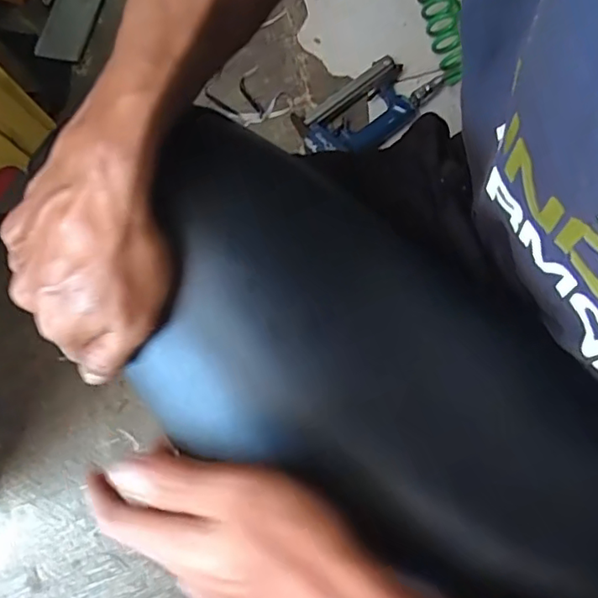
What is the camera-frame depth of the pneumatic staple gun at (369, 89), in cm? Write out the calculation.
Edge pixels: (318, 152), (438, 75)
Physical span across the view ≈ 21.9 cm
Span in the image = sqrt((438 - 318)^2 + (152 - 75)^2) = 143 px
Focal length ≈ 550 px
Distance from the camera = focal length * physical span / span in the image = 550 * 21.9 / 143 = 84.2 cm
